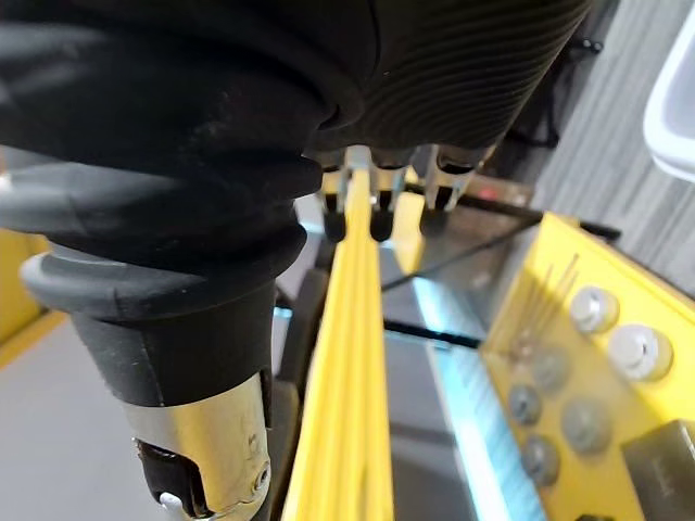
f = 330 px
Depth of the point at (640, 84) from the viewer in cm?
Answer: 79.0 centimetres
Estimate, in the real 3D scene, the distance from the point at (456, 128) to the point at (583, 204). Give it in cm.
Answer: 106.5 centimetres
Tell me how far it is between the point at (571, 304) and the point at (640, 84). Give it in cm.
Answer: 62.4 centimetres
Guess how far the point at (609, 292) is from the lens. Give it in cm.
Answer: 55.7 centimetres
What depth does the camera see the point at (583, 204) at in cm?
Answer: 91.4 centimetres
